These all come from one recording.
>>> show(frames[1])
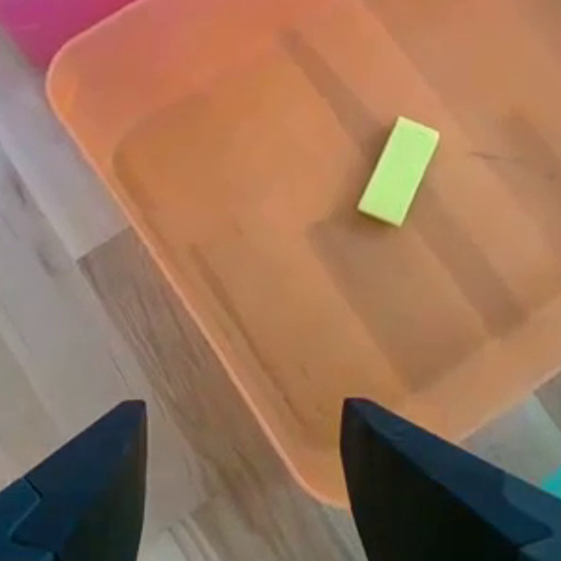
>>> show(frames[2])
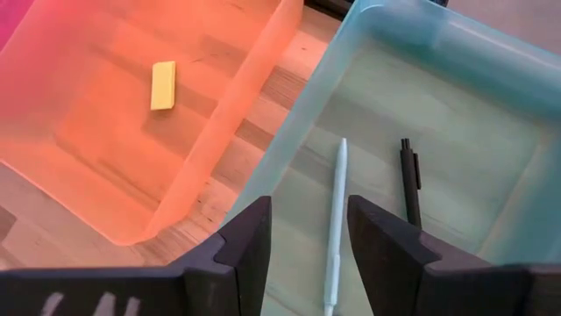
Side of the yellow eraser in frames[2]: left.
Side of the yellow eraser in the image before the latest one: right.
